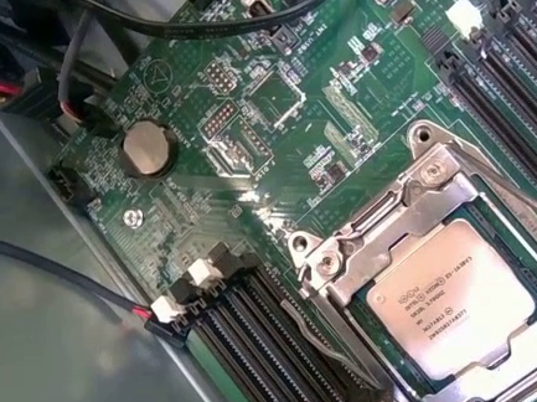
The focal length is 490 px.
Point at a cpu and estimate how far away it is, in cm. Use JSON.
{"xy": [468, 297], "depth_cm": 15.6}
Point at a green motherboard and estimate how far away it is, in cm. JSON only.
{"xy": [295, 107], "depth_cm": 17.2}
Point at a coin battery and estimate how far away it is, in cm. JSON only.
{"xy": [145, 150], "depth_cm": 18.4}
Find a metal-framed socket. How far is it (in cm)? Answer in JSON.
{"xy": [344, 248], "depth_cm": 16.8}
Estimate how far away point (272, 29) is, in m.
0.157
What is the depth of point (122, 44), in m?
0.205
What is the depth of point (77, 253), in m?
0.183
